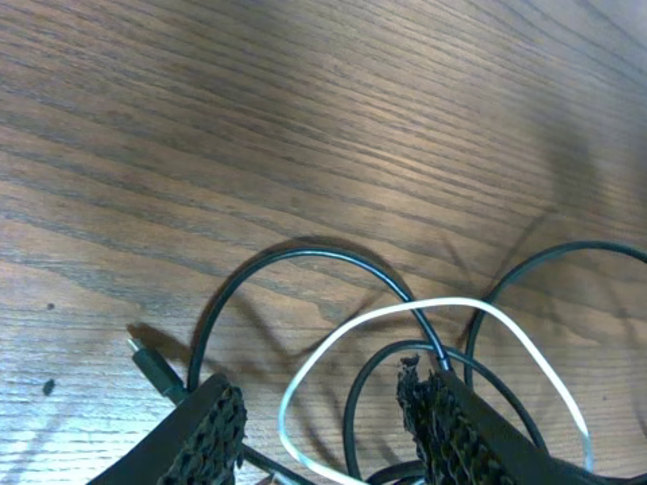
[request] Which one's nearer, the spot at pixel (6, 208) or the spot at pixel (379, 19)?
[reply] the spot at pixel (6, 208)
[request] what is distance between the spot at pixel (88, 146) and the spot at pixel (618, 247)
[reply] 32.7 cm
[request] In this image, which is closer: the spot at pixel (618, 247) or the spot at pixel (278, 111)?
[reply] the spot at pixel (278, 111)
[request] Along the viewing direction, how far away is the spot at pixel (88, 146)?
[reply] 17.3 cm
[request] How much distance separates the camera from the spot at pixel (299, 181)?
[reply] 20.9 cm
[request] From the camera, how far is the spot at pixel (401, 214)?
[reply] 23.1 cm
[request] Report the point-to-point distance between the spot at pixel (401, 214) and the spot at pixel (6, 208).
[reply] 17.2 cm
